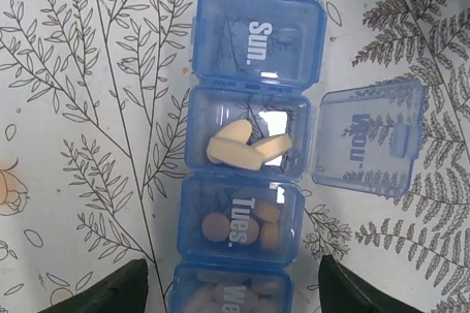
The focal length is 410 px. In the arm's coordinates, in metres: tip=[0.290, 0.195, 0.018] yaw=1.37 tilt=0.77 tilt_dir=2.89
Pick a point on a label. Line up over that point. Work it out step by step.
Label: pixel (260, 31)
Where the gripper would land: (233, 268)
Offset right in the picture ≈ 0.008 m
Offset up in the picture ≈ 0.077 m
Picture right, in the arm's axes = (cos(yaw), sin(yaw)) = (cos(1.37), sin(1.37)) = (0.199, 0.980)
Picture up, in the arm's axes = (-sin(yaw), cos(yaw)) = (-0.980, 0.199)
Move = offset right × picture right + offset up × picture up = 0.008 × (0.199, 0.980) + 0.077 × (-0.980, 0.199) = (-0.074, 0.023) m
Goal = tip + move = (0.290, 0.195) + (-0.074, 0.023) = (0.216, 0.218) m
Distance to move = √((-0.074)² + 0.023²) = 0.077 m
Lined up already (within 0.02 m)? 0.077 ≥ 0.02, so no
